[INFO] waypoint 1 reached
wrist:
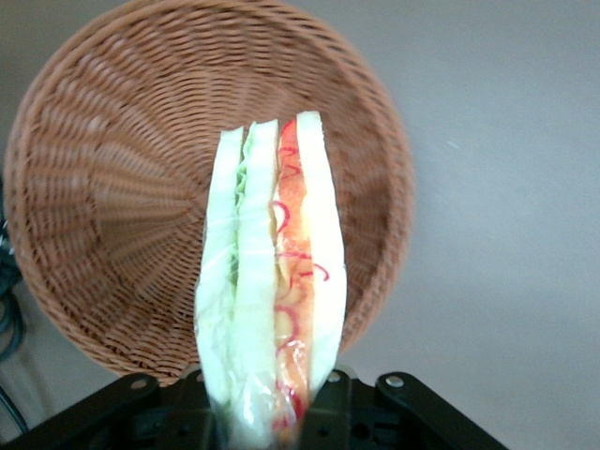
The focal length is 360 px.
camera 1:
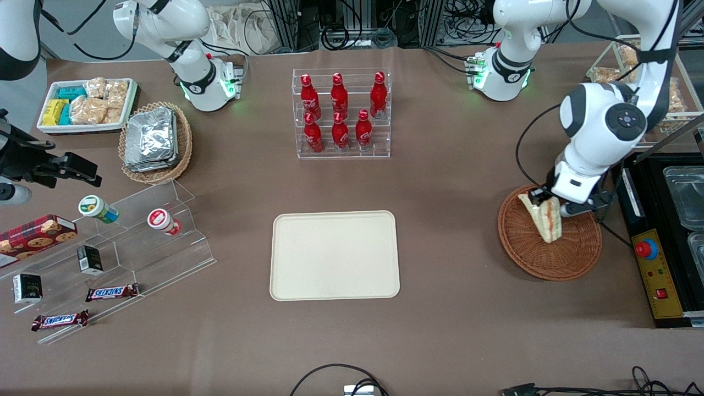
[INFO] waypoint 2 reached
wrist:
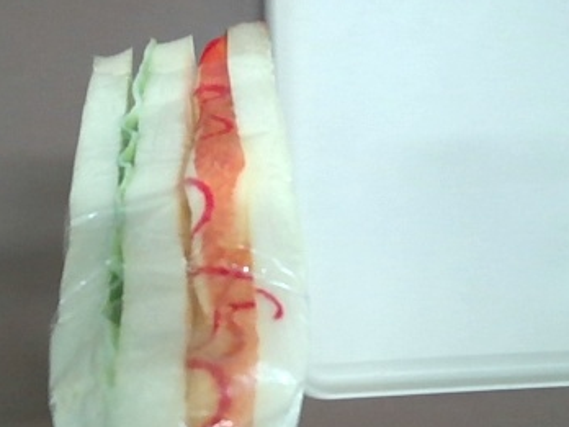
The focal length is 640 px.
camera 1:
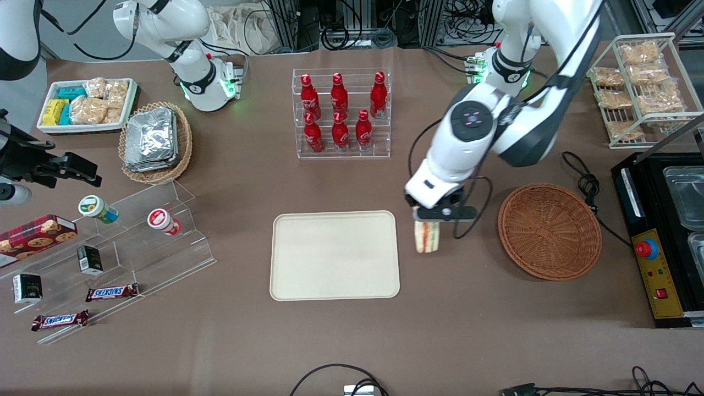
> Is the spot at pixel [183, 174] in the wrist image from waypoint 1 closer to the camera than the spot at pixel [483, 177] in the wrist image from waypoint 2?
yes
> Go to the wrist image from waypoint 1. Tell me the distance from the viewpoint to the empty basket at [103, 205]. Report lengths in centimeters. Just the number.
30.0
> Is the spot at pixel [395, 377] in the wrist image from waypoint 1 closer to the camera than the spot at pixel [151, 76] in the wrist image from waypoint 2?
yes
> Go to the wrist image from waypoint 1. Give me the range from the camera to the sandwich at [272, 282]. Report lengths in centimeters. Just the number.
11.1
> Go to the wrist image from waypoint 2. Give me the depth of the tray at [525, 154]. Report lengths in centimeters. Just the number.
39.6
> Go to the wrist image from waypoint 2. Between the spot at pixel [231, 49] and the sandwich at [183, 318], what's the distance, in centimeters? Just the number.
8.0
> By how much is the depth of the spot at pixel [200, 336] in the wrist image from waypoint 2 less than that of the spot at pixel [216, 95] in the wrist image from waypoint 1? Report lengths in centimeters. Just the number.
17.8
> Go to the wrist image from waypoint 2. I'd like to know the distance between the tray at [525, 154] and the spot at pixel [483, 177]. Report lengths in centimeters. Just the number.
2.9
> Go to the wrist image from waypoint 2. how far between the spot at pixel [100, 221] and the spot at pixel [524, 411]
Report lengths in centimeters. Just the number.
36.6
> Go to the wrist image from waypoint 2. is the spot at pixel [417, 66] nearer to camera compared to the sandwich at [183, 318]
no
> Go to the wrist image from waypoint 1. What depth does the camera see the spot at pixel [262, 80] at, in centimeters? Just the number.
28.7
